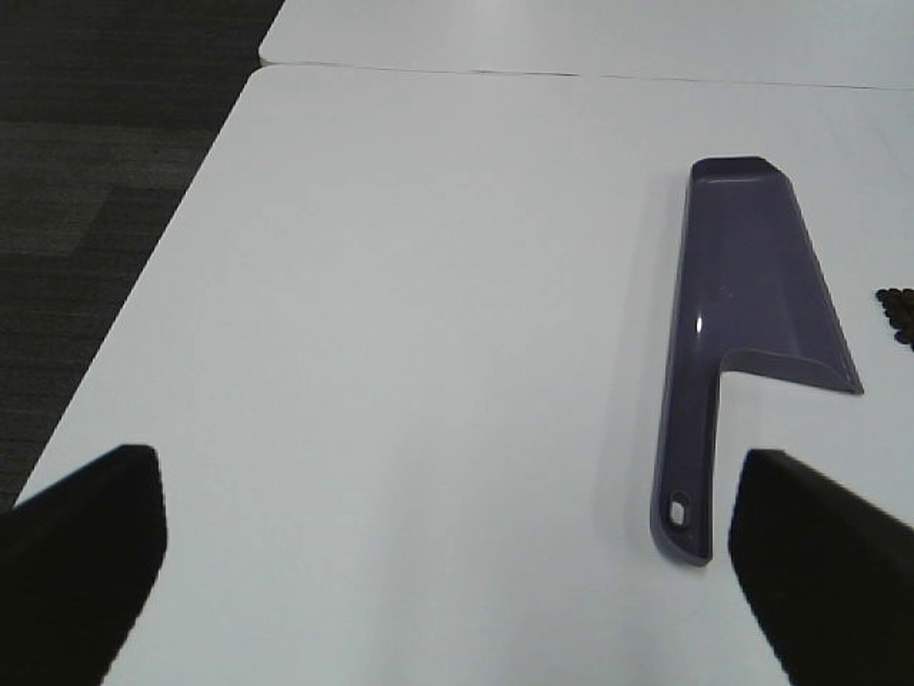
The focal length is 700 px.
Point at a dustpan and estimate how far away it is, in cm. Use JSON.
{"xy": [743, 329], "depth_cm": 45.5}
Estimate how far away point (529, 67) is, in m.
0.668
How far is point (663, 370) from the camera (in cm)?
44.3
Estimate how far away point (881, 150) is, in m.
0.582
